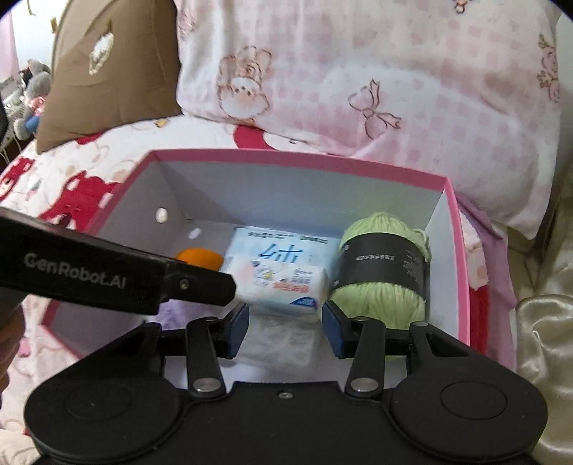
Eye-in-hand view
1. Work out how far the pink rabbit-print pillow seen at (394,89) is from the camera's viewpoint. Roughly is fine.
10 inches, roughly.
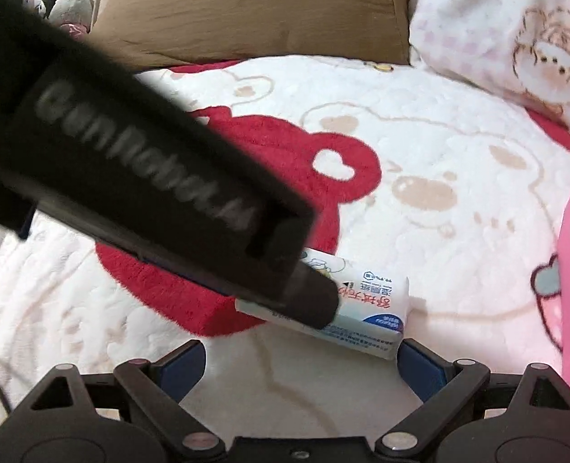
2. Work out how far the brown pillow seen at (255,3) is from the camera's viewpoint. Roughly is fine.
15 inches, roughly.
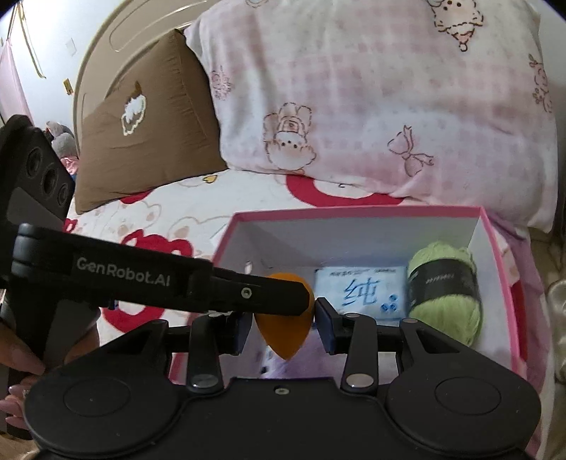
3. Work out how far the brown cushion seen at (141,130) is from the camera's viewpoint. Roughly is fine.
21 inches, roughly.
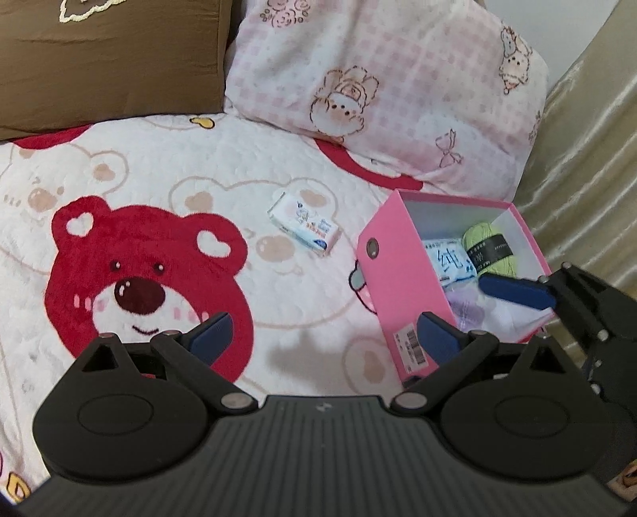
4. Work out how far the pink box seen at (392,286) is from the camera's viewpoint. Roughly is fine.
12 inches, roughly.
